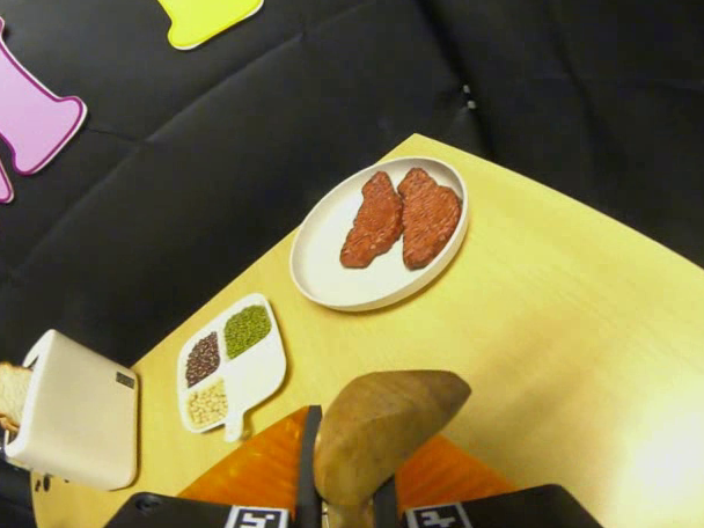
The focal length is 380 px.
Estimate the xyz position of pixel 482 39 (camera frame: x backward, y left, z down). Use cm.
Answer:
(-55.5, -25.5, -48.0)

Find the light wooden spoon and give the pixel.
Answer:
(380,427)

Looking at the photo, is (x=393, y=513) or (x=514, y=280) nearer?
(x=393, y=513)

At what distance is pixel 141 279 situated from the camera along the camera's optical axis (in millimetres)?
551

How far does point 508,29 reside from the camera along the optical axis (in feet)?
1.64

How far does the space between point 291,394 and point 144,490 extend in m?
0.27

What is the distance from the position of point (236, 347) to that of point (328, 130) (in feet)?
1.44

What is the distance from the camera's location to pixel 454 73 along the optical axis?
677mm

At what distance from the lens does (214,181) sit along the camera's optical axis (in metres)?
0.55

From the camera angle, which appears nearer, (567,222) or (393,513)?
(393,513)

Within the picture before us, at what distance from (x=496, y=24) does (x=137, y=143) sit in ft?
2.17

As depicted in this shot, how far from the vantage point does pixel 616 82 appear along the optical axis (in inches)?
17.41

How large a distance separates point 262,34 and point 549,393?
0.64m

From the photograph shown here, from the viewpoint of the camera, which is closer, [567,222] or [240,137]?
[567,222]

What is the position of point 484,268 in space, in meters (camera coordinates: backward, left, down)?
(-0.298, -0.112, 0.005)

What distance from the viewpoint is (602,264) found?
0.24 meters

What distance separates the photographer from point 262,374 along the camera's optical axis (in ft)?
1.10

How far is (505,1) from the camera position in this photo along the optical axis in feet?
1.48
